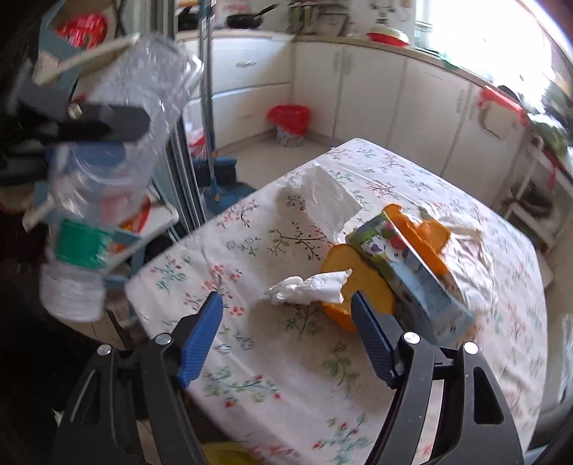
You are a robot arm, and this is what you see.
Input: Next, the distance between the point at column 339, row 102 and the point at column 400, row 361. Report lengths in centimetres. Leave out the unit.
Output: 144.0
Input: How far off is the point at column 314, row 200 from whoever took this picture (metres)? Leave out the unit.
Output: 0.218
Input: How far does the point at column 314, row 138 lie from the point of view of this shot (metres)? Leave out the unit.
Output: 1.439
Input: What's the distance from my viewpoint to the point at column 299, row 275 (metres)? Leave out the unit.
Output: 0.199
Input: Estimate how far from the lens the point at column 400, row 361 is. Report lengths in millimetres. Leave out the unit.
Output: 62
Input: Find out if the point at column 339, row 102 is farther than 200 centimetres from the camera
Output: No.
